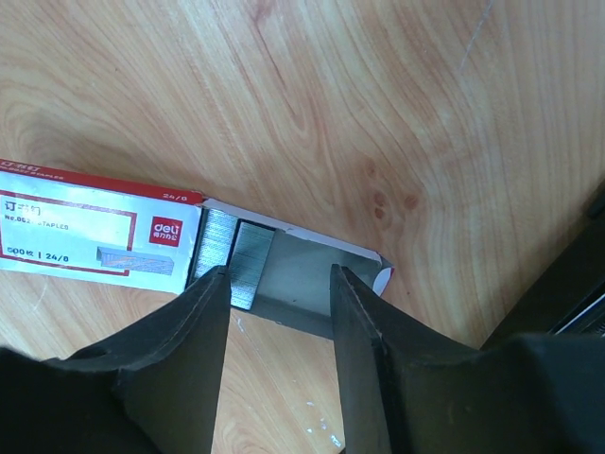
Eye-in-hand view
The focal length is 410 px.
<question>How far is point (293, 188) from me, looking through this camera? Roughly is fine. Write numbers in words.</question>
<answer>One hundred forty-three millimetres.</answer>
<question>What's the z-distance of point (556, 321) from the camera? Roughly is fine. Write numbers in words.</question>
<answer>One hundred thirty-one millimetres.</answer>
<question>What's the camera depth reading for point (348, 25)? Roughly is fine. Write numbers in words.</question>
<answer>One hundred twenty millimetres.</answer>
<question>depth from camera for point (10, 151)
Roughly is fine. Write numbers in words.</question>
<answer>One hundred forty-three millimetres.</answer>
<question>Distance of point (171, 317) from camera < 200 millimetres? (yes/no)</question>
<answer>Yes.</answer>
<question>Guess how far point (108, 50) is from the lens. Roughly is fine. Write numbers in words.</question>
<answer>One hundred twenty-six millimetres.</answer>
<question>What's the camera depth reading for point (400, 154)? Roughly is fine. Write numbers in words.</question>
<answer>One hundred thirty-six millimetres.</answer>
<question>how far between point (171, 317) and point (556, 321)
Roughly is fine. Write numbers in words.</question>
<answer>One hundred sixteen millimetres.</answer>
